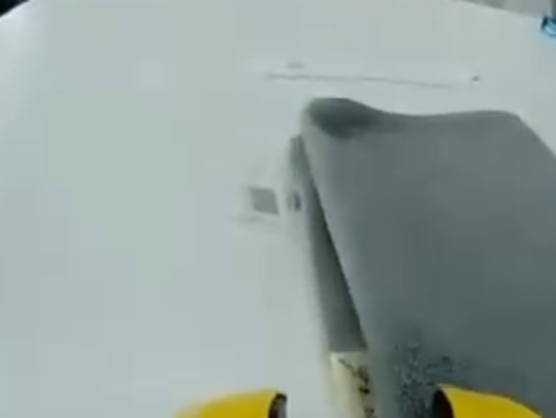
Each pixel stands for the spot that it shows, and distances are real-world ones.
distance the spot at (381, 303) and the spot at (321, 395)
1.6 in.
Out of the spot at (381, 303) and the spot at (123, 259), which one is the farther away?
The spot at (123, 259).
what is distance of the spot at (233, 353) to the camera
6.0 in.
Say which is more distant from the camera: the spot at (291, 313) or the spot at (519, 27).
The spot at (519, 27).
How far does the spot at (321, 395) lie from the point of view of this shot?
5.5 in.
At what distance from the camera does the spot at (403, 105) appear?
13.1 in.
